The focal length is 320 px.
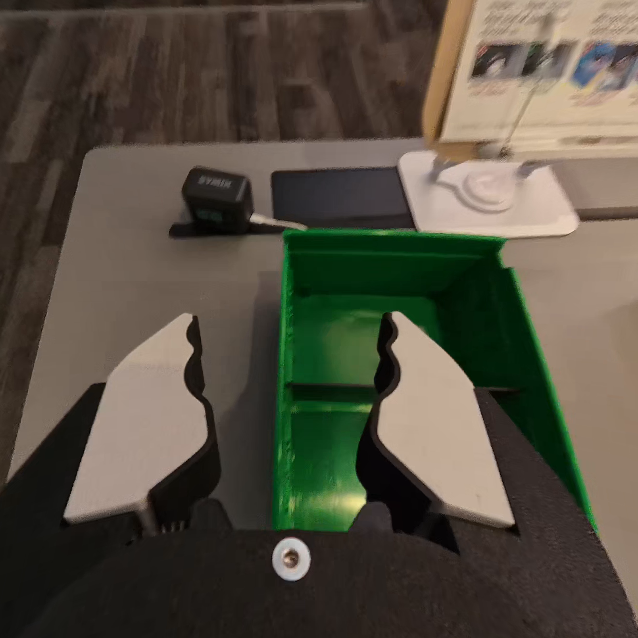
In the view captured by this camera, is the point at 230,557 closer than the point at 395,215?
Yes

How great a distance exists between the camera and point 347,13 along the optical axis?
2.154 meters

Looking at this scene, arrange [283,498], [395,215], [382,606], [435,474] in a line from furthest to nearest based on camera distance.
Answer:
[395,215] > [283,498] > [435,474] > [382,606]

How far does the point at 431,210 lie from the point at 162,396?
462 millimetres

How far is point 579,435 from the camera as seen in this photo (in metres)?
0.349

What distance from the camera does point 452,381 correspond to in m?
0.094

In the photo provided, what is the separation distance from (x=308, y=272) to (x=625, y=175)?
0.532 m

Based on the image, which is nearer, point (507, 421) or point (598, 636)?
point (598, 636)

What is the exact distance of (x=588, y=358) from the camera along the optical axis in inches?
15.34

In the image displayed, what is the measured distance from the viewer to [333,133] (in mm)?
1631

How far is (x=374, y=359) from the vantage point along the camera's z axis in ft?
1.181

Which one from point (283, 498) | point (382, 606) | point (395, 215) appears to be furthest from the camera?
point (395, 215)

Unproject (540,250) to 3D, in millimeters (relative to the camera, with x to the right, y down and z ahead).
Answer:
(291, -87, 455)

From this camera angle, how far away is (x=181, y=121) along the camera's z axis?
1596 millimetres

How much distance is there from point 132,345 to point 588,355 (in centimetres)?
51.9

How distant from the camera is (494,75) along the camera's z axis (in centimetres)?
28.5

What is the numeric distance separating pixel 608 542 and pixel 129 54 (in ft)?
8.637

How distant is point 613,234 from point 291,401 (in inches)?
19.70

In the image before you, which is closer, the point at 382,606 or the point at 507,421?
the point at 382,606

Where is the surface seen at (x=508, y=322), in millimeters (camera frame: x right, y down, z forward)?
(168, 5, 302)

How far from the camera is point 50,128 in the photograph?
1.505 meters

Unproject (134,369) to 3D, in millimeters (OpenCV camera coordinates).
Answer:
(-54, 15, 88)

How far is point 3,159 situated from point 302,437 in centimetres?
197.8
